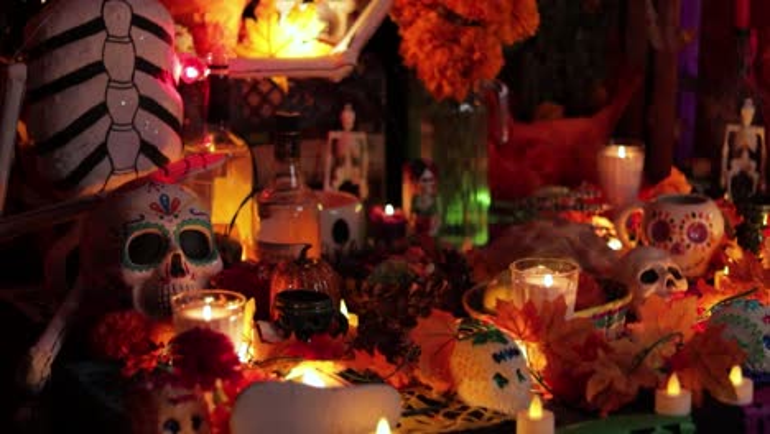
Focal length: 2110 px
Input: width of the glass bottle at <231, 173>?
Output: 8cm
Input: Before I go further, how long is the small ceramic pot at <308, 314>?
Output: 8cm
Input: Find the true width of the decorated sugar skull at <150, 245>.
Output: 15cm
